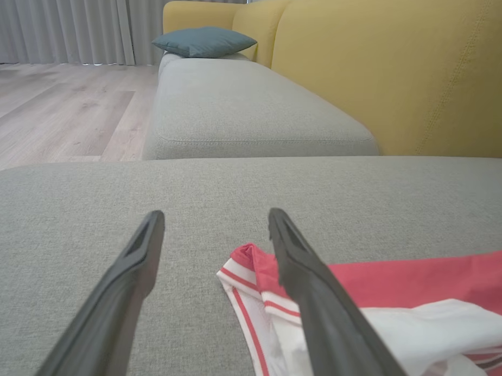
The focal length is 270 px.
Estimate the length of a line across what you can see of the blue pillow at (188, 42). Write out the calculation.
Physical size ≈ 65.3 cm
Opposite edges: (152, 42), (256, 42)
Size in the image = 256 - 152 = 104 px
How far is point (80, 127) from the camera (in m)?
1.466
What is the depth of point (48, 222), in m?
0.262
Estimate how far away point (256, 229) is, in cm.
25.4
